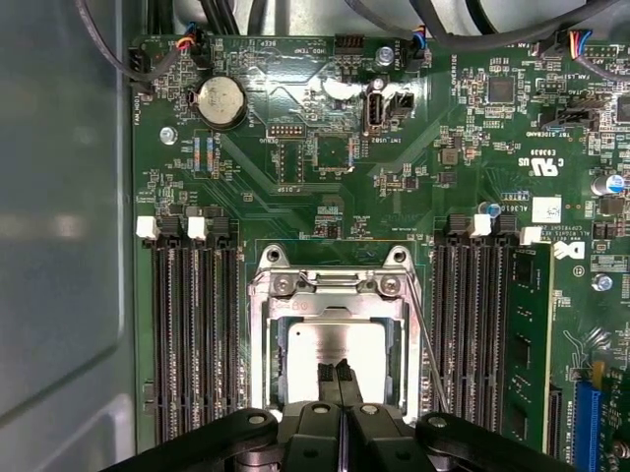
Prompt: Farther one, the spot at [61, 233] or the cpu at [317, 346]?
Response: cpu at [317, 346]

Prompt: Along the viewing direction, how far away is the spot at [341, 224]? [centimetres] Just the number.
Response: 17.3

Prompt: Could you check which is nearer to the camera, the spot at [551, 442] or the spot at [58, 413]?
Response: spot at [58, 413]

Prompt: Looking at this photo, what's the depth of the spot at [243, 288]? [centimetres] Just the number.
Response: 17.3

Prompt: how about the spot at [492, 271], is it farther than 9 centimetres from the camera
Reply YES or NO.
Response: YES.

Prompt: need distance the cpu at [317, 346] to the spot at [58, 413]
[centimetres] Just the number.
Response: 9.5

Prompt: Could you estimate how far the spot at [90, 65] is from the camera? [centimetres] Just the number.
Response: 14.1

